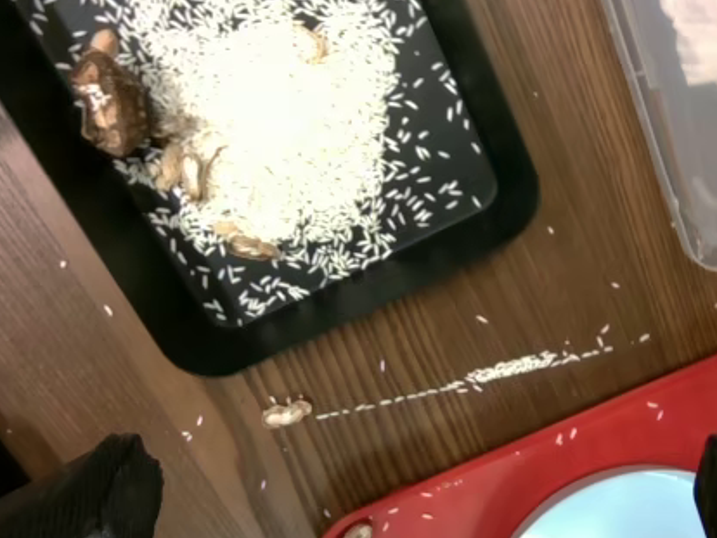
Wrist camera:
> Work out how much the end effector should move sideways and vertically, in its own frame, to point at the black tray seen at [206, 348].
left 10.9 cm, down 8.7 cm
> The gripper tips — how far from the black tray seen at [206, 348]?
21.3 cm
